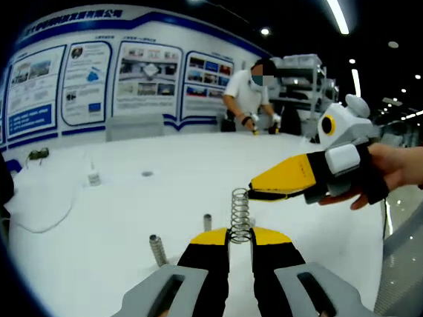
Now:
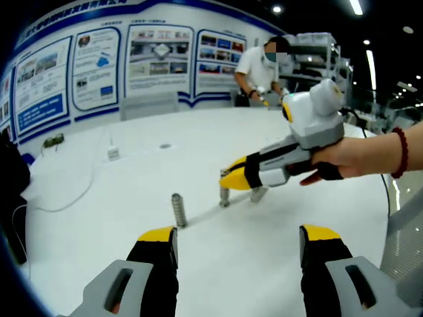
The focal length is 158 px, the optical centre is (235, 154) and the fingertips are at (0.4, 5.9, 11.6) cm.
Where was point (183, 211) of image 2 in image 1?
[162, 252]
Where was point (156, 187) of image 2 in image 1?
[135, 220]
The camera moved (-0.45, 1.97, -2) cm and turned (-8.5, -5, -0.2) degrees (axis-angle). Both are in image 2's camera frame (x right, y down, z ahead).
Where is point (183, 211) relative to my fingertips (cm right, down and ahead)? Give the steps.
Match in image 1: (162, 252)
Lens distortion: too large to triangulate
Estimated depth ~ 20.1 cm
Right of the camera ~ -7.3 cm
Down from the camera ~ 8.0 cm
From the fingertips = (right, down, depth) - fingertips = (-7.3, 8.0, 20.1) - (0.4, 5.9, 11.6) = (-7.7, 2.1, 8.5) cm
Would closing now pinch that exact spot? no
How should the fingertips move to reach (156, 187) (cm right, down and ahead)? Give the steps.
Match in image 1: (135, 220)
Lens distortion: too large to triangulate
Estimated depth ~ 28.4 cm
Right of the camera ~ -16.0 cm
Down from the camera ~ 6.7 cm
From the fingertips = (right, down, depth) - fingertips = (-16.0, 6.7, 28.4) - (0.4, 5.9, 11.6) = (-16.4, 0.8, 16.8) cm
Would closing now pinch that exact spot? no
